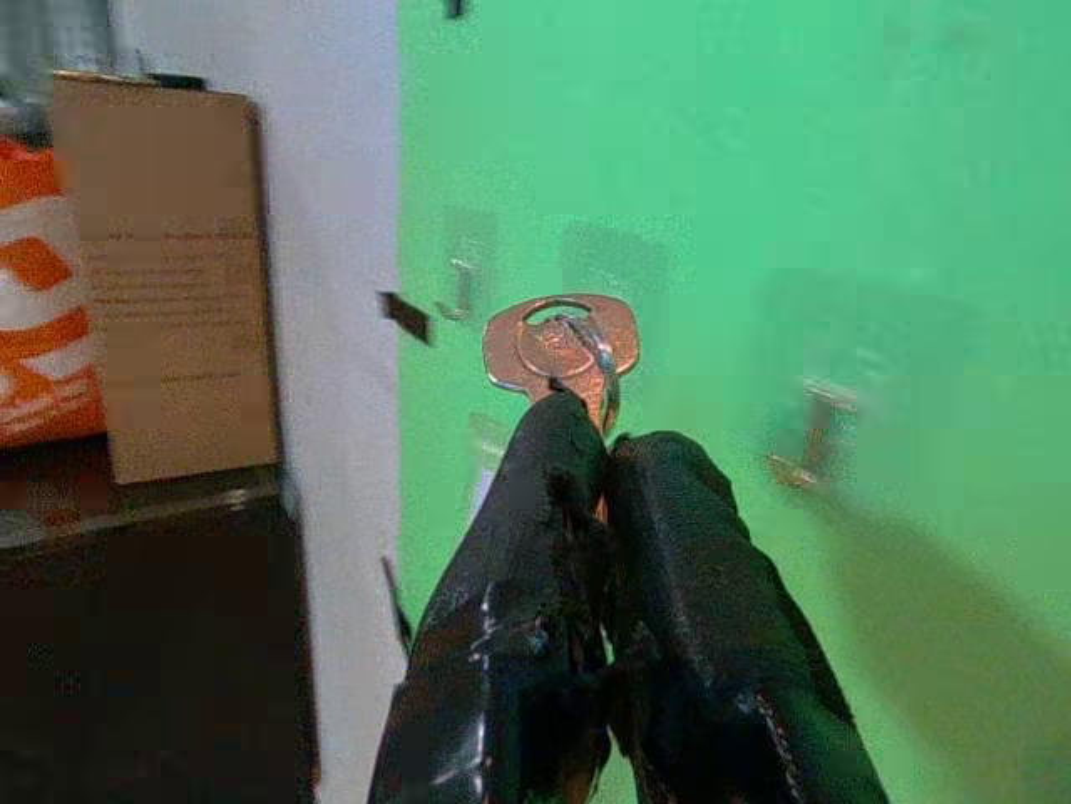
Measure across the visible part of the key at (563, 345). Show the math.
True size: about 2.7 cm
Edges: (494, 316), (628, 372)
Apparent size = sqrt((628 - 494)^2 + (372 - 316)^2) = 145 px
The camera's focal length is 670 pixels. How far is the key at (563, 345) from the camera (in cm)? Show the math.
Depth = focal length * true size / apparent size = 670 * 2.7 / 145 = 12.5 cm
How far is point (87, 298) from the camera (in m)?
0.637
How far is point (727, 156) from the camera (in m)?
0.178
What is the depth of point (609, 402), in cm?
12.0
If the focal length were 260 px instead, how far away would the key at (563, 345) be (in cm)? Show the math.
Depth = focal length * true size / apparent size = 260 * 2.7 / 145 = 4.8 cm
